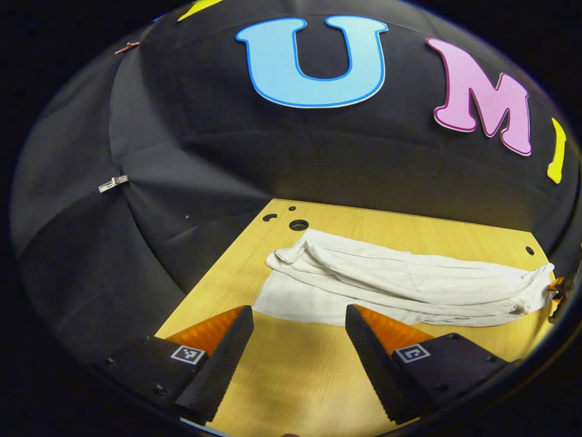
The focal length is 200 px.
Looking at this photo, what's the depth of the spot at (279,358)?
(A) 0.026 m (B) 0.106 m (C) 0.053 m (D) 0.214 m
D
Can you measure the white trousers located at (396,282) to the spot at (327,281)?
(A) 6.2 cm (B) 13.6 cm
B
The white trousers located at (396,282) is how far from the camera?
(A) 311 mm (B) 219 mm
A
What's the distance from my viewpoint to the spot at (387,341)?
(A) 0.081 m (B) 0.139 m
A
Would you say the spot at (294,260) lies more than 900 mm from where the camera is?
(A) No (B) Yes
A
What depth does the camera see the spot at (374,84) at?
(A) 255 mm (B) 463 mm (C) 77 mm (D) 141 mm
A
